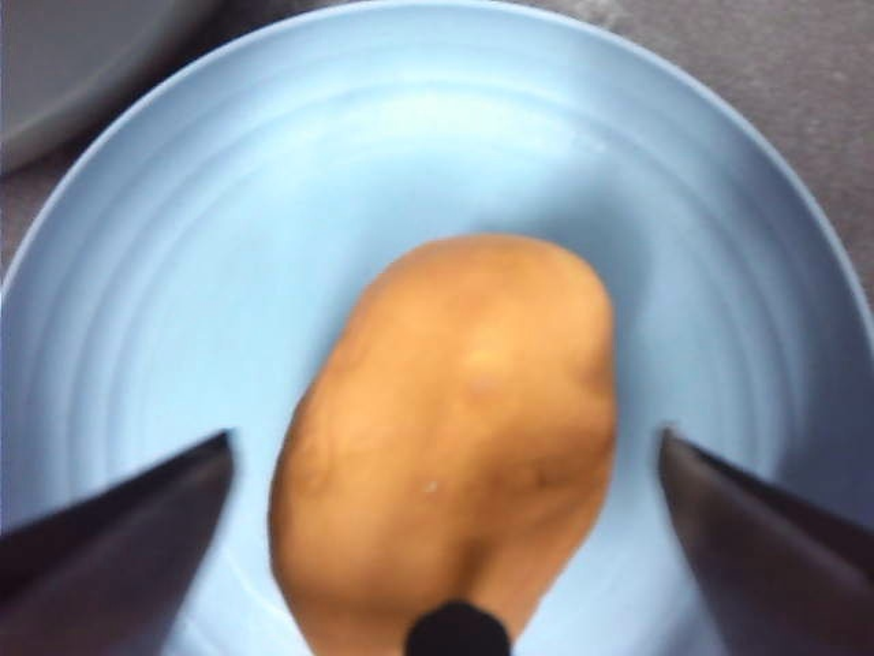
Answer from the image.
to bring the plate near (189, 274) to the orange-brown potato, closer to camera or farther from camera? Closer.
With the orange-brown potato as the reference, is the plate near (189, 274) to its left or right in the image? Left.
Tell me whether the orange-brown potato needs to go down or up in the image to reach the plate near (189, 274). Up.
